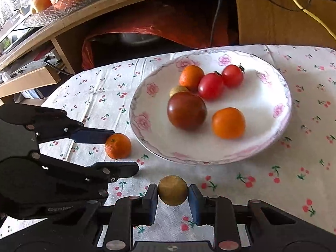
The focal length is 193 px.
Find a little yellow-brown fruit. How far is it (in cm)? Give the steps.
Location: (172, 191)
Endpoints: (172, 175), (173, 206)
Size in the image = sqrt((173 - 172)**2 + (206 - 175)**2) = 31 px
Actual size ~ 2.4 cm
Depth = focal length * actual size / size in the image = 193 * 2.4 / 31 = 14.9 cm
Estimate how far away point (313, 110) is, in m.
0.188
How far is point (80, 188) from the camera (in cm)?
12.3
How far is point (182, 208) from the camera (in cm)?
17.1
